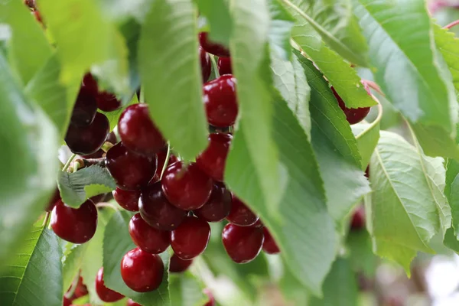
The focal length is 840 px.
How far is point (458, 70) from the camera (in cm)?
45.0
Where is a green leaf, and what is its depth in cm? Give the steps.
Position in the image: (334, 148)
Edges: (308, 60), (348, 212)
Span in pixels = √((348 - 308)² + (212 - 60)²) = 157 px
Physical span ≈ 7.9 cm
Depth = focal length × physical span / span in pixels = 840 × 7.9 / 157 = 42.3 cm
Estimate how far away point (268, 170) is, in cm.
30.5
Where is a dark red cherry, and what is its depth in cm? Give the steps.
Position in the image: (221, 101)
Edges: (221, 76), (221, 126)
Span in pixels = 126 - 76 = 50 px
Physical span ≈ 2.4 cm
Depth = focal length × physical span / span in pixels = 840 × 2.4 / 50 = 40.3 cm
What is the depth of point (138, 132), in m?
0.399
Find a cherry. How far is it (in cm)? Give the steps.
Position in the image: (140, 131)
Edges: (125, 109), (154, 154)
Span in pixels = √((154 - 125)² + (154 - 109)²) = 54 px
Physical span ≈ 2.5 cm
Depth = focal length × physical span / span in pixels = 840 × 2.5 / 54 = 38.9 cm
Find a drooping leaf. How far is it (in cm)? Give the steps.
Position in the image: (84, 184)
Edges: (60, 190), (112, 177)
Span in pixels = √((112 - 60)² + (190 - 177)²) = 54 px
Physical span ≈ 2.8 cm
Depth = focal length × physical span / span in pixels = 840 × 2.8 / 54 = 43.6 cm
